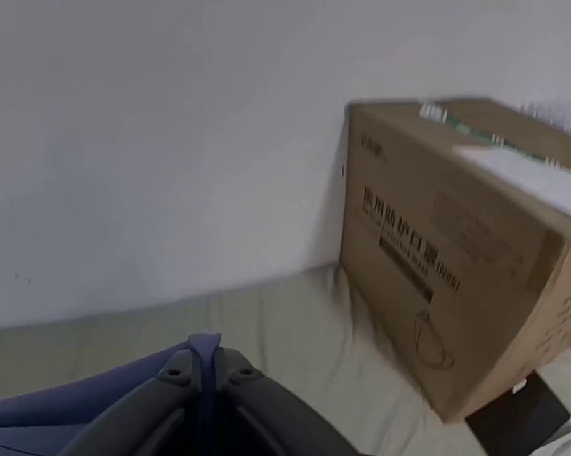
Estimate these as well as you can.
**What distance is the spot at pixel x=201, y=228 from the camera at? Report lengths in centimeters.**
87.0 centimeters

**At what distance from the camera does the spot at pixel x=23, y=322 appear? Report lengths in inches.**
32.1 inches

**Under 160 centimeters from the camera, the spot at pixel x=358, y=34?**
yes

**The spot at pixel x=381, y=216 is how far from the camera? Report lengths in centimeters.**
83.1 centimeters

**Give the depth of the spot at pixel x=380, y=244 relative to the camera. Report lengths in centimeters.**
86.0 centimeters

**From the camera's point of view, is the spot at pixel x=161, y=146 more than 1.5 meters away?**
no

